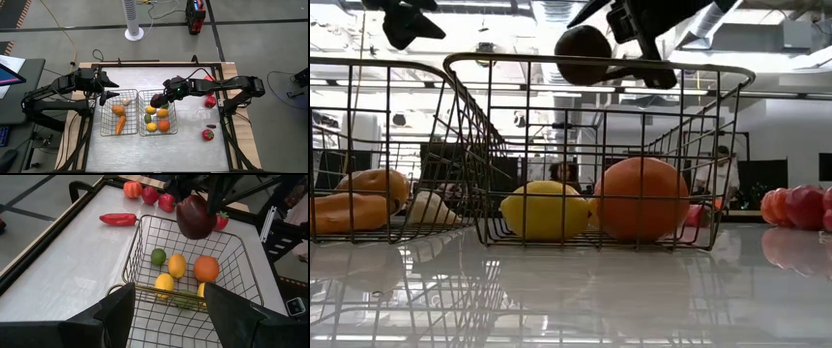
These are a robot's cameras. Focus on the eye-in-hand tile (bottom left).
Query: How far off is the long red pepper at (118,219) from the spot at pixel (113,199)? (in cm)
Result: 17.2 centimeters.
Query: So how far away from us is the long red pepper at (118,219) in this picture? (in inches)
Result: 21.0 inches.
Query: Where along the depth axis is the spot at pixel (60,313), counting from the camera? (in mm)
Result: 343 millimeters.
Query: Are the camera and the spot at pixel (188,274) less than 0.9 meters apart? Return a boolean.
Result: True
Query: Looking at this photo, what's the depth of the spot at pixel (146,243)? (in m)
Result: 0.524 meters.
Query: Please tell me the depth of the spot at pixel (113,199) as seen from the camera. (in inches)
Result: 25.6 inches.
